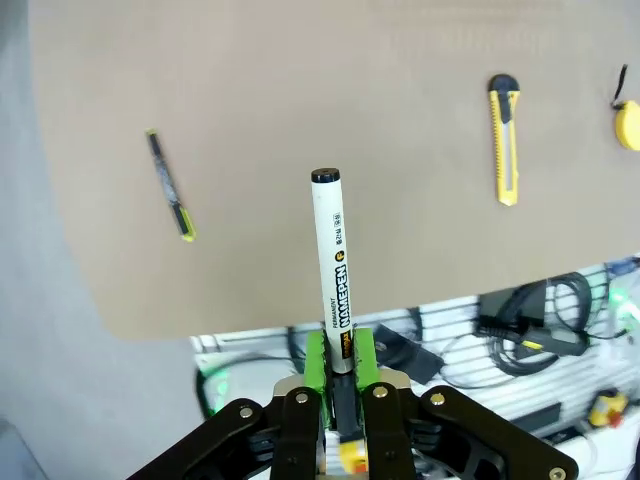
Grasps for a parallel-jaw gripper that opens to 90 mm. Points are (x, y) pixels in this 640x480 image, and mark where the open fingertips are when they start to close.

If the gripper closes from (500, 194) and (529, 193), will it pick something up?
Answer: No

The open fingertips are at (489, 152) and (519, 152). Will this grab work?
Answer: Yes

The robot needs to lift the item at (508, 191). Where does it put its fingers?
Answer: [[484, 135], [522, 132]]

